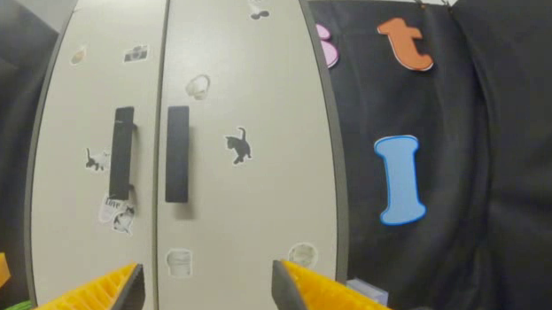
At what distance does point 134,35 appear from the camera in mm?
445

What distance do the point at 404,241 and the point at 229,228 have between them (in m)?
0.650

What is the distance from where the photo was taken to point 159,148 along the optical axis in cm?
40.3

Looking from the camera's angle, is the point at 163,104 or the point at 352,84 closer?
the point at 163,104

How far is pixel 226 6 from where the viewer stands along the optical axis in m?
0.476

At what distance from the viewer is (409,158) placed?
83.9 centimetres

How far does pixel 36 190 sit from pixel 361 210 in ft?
2.688

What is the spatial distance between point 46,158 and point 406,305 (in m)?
1.095

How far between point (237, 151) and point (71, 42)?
1.461 ft

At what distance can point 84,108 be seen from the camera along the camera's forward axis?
40.3cm

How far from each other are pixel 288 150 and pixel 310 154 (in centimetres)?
3.3

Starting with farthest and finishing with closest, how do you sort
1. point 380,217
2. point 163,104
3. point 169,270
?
point 380,217 > point 163,104 > point 169,270

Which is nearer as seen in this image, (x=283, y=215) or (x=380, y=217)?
(x=283, y=215)

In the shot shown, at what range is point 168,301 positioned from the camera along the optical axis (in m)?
0.352

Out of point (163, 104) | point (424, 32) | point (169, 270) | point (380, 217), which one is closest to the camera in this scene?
point (169, 270)

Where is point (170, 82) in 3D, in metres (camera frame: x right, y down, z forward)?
(-0.170, -0.137, 0.427)

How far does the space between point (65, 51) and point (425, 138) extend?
40.74 inches

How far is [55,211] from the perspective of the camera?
14.03 inches

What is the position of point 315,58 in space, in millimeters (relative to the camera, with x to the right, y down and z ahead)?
(74, -180, 449)

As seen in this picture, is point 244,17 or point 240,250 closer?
point 240,250

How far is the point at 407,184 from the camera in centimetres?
82.1

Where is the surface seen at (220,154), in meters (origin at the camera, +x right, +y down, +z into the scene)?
(-0.080, -0.001, 0.401)

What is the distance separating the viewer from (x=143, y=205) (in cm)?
37.7
